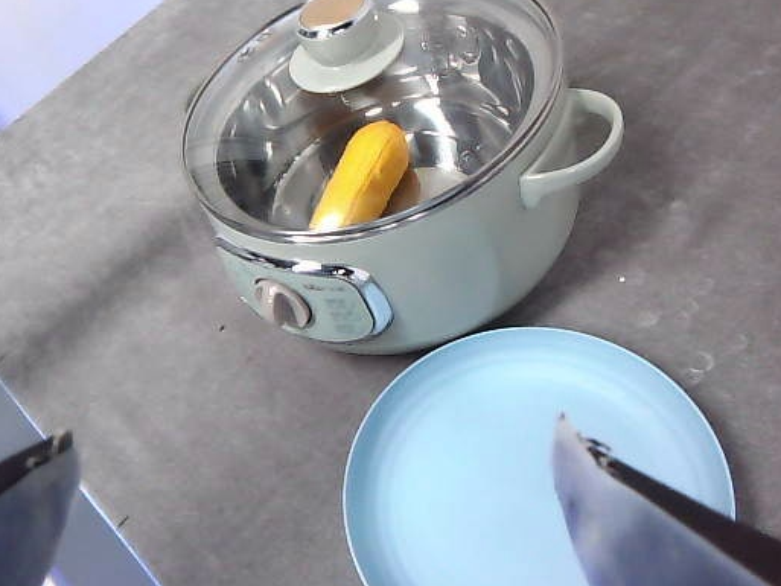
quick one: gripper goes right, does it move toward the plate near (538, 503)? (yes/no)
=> Yes.
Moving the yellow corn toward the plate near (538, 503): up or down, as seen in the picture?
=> Down.
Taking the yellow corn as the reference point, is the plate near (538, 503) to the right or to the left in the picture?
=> Right.
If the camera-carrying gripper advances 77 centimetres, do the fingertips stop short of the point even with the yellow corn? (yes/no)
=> No.
